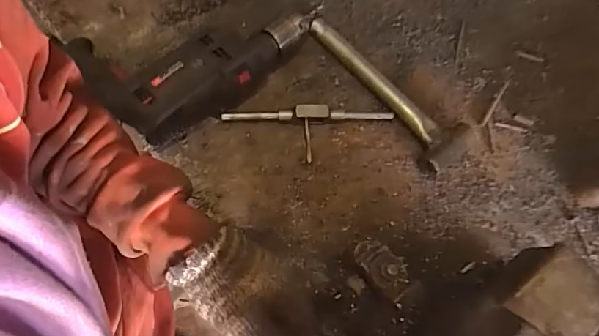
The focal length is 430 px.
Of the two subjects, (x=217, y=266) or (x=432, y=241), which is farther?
(x=432, y=241)

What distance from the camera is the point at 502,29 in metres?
0.600

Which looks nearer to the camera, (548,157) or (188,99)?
(188,99)

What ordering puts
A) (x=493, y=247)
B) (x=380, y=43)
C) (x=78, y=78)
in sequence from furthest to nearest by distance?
(x=380, y=43)
(x=493, y=247)
(x=78, y=78)

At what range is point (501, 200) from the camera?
1.757 ft

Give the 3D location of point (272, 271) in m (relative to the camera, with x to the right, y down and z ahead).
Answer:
(-0.023, 0.085, 0.350)

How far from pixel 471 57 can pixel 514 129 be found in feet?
0.350

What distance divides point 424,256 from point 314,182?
150mm

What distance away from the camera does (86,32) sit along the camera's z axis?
529 mm

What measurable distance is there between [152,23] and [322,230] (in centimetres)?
34.5

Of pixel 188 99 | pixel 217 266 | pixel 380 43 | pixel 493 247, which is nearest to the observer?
pixel 217 266

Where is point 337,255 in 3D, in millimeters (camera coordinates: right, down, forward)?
(42, 100, 495)

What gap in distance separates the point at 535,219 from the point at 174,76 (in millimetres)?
446

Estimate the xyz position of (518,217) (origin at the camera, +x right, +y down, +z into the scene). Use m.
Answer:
(0.253, 0.058, 0.531)

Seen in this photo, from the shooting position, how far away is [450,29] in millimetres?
599

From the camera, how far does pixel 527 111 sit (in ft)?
1.863

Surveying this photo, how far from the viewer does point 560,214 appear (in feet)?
1.752

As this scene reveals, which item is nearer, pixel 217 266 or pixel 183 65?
pixel 217 266

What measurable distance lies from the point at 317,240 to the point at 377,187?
0.324 feet

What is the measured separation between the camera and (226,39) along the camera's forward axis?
0.496 meters

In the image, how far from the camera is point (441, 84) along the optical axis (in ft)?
1.898

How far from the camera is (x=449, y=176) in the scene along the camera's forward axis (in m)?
0.537
